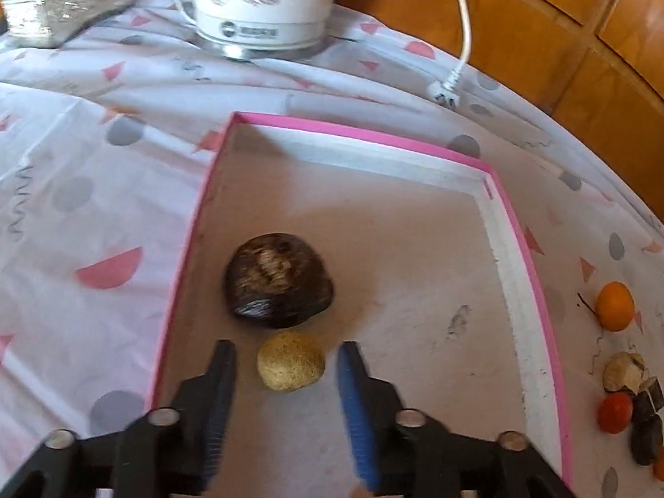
1. Looking at the small yellow fruit at <289, 361> and the dark fruit at <276, 281>, which would measure shorter in length if you took a ruler to it?
A: the small yellow fruit
B: the dark fruit
A
2. In the image, does the small yellow fruit at <289, 361> appear up or down from the dark fruit at <276, 281>?
A: down
B: up
A
3. Taking the pink-rimmed tray at <413, 227> as the reference, is the small yellow fruit at <289, 361> farther or closer from the camera's point of view?
A: farther
B: closer
B
4. Left or right: which way does the pink-rimmed tray at <413, 227> travel to reach the dark fruit at <276, 281> in this shot?
A: right
B: left
B
5. Which side of the small yellow fruit at <289, 361> is the pink-rimmed tray at <413, 227> on in the image, left or right?
A: right
B: left
A
6. To bring the small yellow fruit at <289, 361> over to the pink-rimmed tray at <413, 227>, does the robot need to move it down or up in the image?
A: up
B: down
A
